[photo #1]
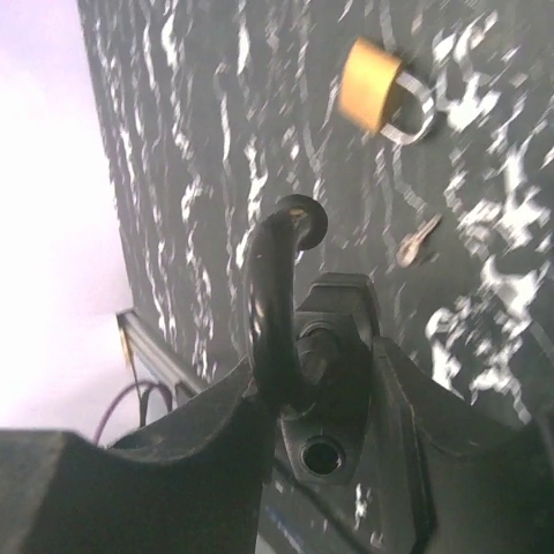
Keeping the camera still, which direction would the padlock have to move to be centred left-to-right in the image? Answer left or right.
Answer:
left
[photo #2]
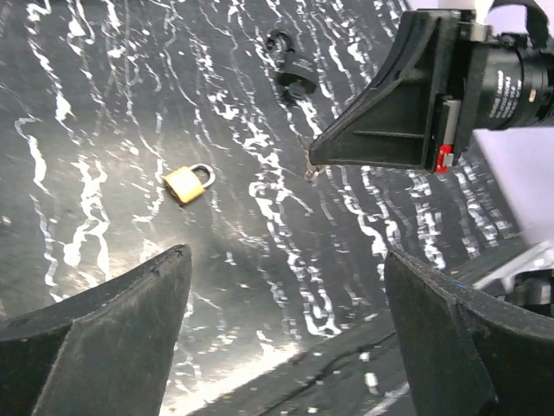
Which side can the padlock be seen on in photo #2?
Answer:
left
